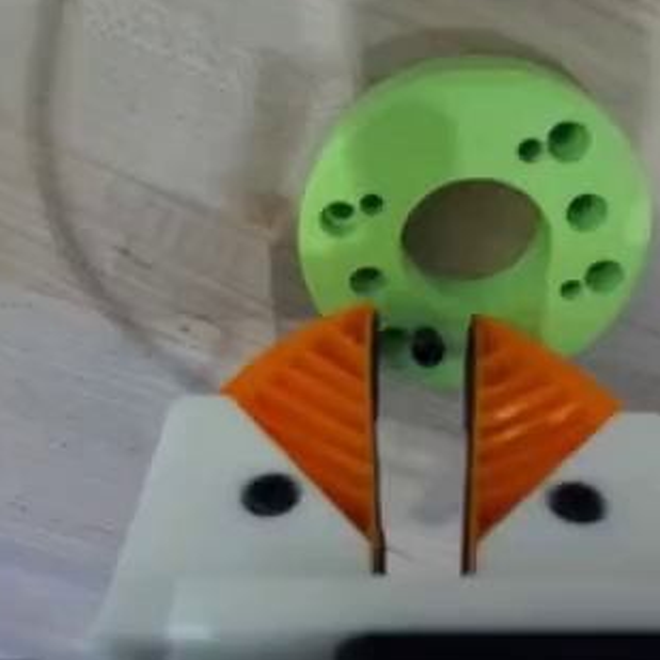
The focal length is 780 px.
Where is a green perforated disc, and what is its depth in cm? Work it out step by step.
Position in the image: (468, 120)
Endpoints: (302, 259), (639, 172)
Apparent span = √((639 − 302)² + (259 − 172)²) = 348 px
True span ≈ 8.6 cm
Distance from the camera = focal length × true span ÷ apparent span = 780 × 8.6 ÷ 348 = 19.3 cm
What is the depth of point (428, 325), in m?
0.217
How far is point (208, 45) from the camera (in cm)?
19.4
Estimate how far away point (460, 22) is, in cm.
19.2
